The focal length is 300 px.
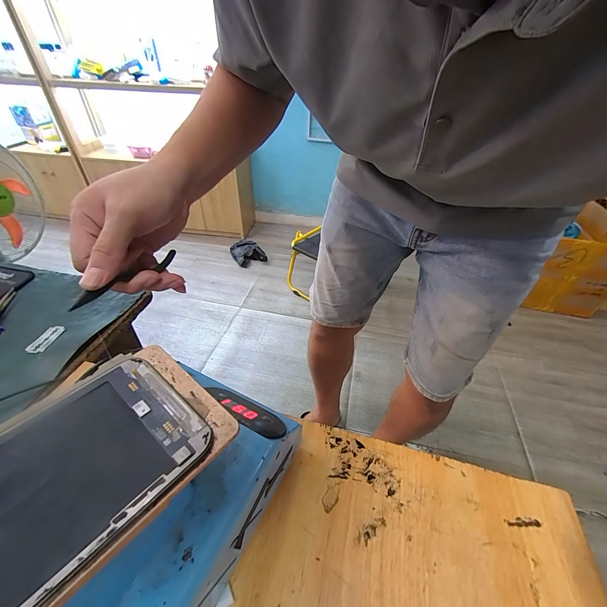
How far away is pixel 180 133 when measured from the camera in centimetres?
31.8

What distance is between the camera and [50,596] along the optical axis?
3.78 inches

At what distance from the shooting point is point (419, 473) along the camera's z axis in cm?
25.7

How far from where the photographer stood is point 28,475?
4.75 inches

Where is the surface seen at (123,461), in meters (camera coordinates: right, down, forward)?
(-0.077, 0.067, 0.127)

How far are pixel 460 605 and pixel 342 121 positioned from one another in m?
0.385

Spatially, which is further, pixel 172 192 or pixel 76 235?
pixel 172 192

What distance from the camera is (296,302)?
59.12 inches

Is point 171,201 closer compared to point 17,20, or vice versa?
point 171,201

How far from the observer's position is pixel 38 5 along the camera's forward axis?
1395mm

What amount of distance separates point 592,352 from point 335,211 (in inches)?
58.11

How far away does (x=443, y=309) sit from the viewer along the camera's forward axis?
514mm

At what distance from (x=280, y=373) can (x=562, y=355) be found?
48.29 inches

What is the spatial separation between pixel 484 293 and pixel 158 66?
1.942m

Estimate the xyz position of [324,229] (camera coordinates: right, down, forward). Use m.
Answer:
(0.041, -0.145, 0.586)

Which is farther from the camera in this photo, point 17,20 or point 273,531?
point 17,20

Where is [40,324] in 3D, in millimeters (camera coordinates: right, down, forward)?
(-323, 25, 367)

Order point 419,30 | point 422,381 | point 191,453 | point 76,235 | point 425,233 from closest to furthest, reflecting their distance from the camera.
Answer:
point 191,453 → point 419,30 → point 76,235 → point 425,233 → point 422,381

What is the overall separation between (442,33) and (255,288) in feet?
4.770

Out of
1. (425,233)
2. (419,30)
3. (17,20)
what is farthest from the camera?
(17,20)

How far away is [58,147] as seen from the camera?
1.865 m

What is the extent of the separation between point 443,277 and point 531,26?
40.0 centimetres

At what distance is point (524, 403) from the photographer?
3.619ft
